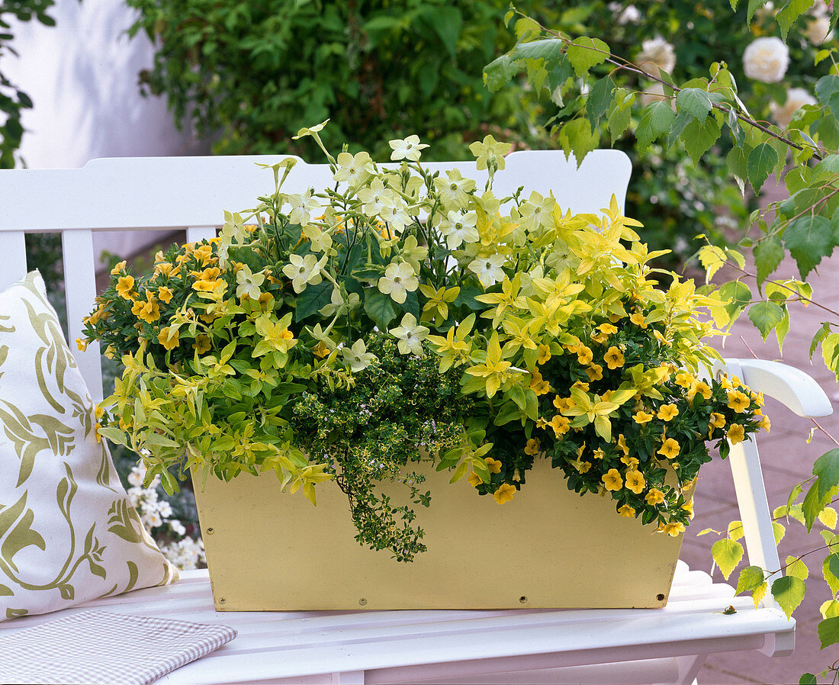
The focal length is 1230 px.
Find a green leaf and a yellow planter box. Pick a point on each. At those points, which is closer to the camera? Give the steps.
Green leaf: pixel (808, 241), depth ≈ 121.1 cm
Yellow planter box: pixel (455, 559), depth ≈ 152.0 cm
Comparison: 121.1 < 152.0
Answer: green leaf
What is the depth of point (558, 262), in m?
1.49
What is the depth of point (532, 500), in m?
1.49
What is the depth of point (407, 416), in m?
1.41
